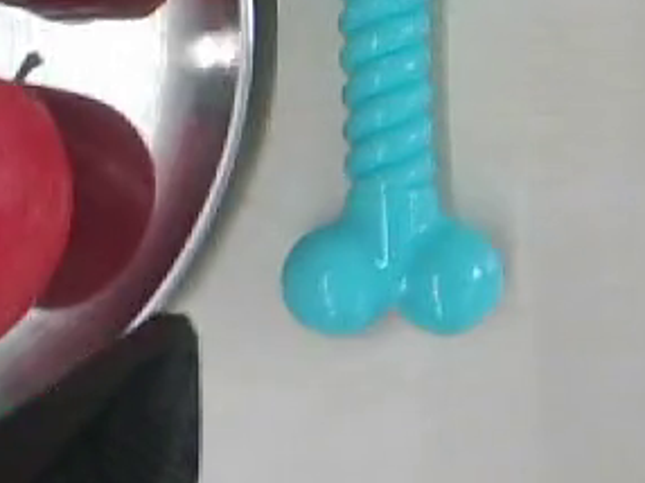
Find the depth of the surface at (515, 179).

31.2 centimeters

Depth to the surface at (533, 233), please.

31.3 centimeters

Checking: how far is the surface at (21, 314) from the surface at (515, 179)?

13.4 centimeters

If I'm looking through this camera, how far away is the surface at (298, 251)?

29.9 centimeters

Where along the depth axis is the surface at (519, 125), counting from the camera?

31.0 centimeters

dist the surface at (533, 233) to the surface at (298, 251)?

6.8 centimeters

